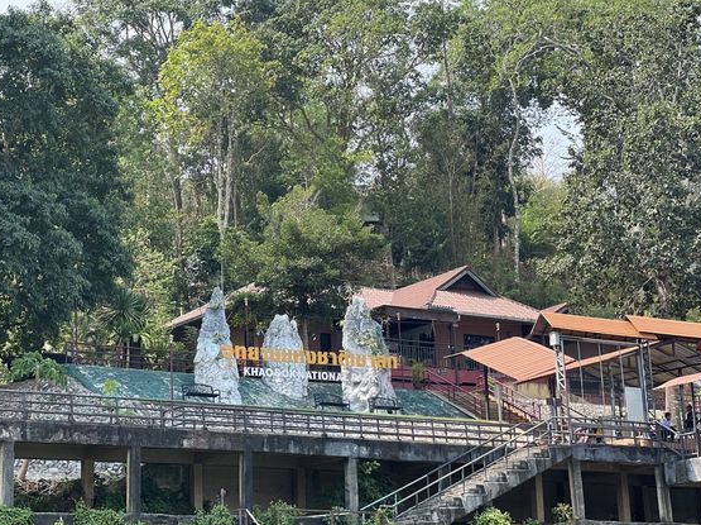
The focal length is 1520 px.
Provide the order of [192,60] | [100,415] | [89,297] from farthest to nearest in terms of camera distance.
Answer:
[192,60], [89,297], [100,415]

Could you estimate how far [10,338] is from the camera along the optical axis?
5017 centimetres

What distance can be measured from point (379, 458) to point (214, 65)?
29.8m

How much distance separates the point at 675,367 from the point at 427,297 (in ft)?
51.1

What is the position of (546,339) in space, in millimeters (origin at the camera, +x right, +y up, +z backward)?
(7631, -3003, -59070)

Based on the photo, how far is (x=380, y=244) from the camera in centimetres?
5775

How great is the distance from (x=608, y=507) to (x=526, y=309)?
16.7m

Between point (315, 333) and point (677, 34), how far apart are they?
18756 mm

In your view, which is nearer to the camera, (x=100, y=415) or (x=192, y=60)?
(x=100, y=415)

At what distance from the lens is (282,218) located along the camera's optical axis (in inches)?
2355

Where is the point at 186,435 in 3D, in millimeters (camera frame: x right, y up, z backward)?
(-4204, -4431, -38908)

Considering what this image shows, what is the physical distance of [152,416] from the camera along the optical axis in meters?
39.4

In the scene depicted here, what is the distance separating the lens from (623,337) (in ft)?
145

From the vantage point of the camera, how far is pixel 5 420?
37.0 meters

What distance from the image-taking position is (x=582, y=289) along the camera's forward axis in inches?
2377

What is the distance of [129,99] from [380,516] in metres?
42.3

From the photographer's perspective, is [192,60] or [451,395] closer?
[451,395]

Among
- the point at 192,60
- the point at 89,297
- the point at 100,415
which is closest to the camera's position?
the point at 100,415

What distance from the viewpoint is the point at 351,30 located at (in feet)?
239

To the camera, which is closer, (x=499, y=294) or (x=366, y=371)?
(x=366, y=371)

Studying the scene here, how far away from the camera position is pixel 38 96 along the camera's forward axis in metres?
49.1

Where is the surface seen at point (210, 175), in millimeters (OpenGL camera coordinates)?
(-7230, 4494, -78451)

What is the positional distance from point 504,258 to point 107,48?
77.9 feet
